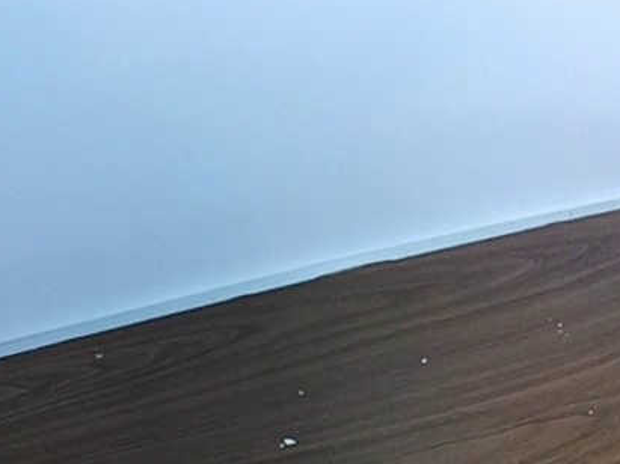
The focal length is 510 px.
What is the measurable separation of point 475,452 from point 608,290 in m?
0.252

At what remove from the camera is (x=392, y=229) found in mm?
548

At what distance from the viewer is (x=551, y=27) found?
450 mm

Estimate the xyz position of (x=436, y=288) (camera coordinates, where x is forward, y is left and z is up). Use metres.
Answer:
(0.495, -0.127, -0.056)

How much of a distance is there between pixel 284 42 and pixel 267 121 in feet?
0.237

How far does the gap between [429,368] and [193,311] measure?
0.780ft

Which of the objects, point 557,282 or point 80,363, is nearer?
point 80,363

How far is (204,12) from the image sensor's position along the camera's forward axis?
376 mm

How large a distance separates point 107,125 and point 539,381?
0.431 metres

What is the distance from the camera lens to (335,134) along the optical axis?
0.468 meters

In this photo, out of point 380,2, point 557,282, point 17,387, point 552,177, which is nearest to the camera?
point 380,2

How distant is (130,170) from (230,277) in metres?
0.159

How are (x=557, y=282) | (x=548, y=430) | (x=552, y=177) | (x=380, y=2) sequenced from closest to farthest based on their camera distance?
(x=548, y=430)
(x=380, y=2)
(x=557, y=282)
(x=552, y=177)

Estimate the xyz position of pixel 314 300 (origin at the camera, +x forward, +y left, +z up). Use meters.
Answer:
(0.495, -0.004, -0.067)

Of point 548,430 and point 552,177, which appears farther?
point 552,177

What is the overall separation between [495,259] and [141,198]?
36.6cm

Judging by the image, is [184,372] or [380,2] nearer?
[380,2]

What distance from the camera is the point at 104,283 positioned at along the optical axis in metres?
0.490

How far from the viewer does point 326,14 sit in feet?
1.317

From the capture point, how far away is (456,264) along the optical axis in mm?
521

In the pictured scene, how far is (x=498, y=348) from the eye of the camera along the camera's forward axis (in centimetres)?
42.8

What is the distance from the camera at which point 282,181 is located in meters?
0.482

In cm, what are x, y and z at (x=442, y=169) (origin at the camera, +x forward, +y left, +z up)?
(51.9, -13.8, 6.7)
